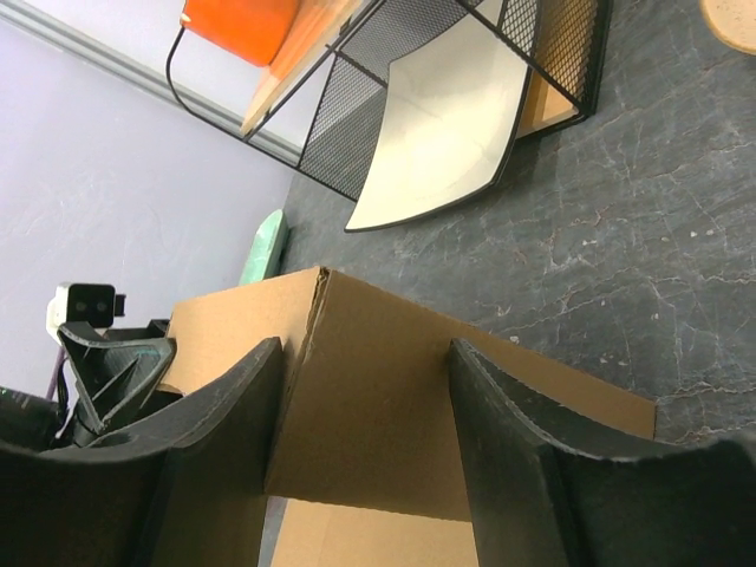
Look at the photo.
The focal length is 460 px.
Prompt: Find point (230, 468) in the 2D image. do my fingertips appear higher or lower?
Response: higher

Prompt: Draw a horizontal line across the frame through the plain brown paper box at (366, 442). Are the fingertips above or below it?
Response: above

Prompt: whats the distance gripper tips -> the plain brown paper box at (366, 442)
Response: 0.03 m

